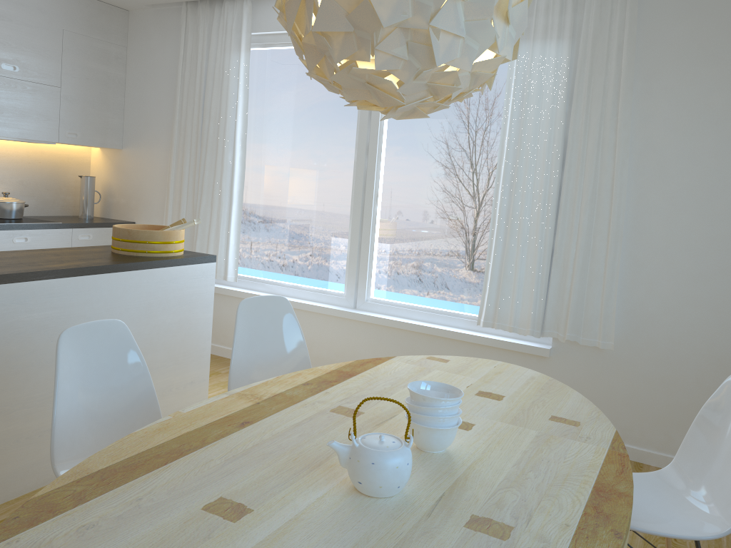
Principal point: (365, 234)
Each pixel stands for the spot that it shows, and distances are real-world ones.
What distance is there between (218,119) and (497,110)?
2100 mm

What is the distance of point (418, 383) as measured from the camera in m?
1.74

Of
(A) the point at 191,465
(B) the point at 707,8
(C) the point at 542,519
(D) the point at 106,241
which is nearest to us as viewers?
(C) the point at 542,519

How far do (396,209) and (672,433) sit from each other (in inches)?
82.4

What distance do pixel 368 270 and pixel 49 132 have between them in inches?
104

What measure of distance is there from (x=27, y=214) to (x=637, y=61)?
15.0 ft

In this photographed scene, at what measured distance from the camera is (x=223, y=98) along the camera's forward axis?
472 centimetres

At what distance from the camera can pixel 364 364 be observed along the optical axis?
7.90 feet

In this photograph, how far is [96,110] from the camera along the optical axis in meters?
5.10

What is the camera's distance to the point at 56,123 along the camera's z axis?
4.80 m

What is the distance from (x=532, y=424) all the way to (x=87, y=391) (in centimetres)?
139

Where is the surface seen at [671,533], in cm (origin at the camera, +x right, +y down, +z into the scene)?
(89, 87, 184)

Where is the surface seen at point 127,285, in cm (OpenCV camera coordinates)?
(-114, 24, 303)

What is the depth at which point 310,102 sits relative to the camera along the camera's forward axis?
15.0 ft

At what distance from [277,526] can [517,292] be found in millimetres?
2657

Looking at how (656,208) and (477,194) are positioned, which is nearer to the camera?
(656,208)

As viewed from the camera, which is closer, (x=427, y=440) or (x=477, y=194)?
(x=427, y=440)

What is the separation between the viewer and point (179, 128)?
4.97 metres

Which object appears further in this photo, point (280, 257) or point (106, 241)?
point (106, 241)

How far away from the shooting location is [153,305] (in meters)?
3.19

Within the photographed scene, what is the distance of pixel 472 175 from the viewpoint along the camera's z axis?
4.00 meters

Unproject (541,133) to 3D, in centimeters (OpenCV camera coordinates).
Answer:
(101, -58, 362)

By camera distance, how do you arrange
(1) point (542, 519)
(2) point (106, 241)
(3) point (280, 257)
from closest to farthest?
(1) point (542, 519) → (3) point (280, 257) → (2) point (106, 241)
